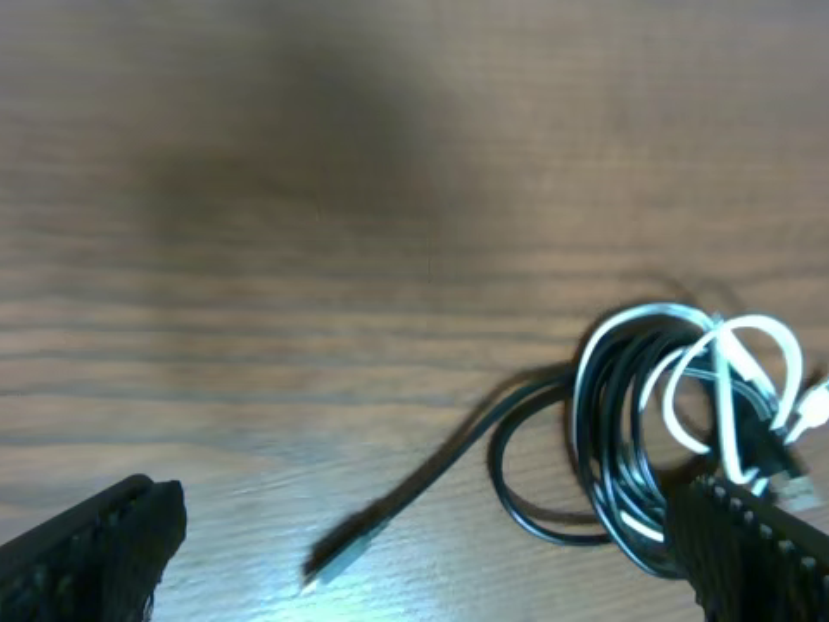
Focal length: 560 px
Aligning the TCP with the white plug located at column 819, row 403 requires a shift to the right.
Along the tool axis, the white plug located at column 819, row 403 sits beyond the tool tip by 155 millimetres.
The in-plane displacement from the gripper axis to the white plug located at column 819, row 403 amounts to 191 millimetres right and 88 millimetres down.
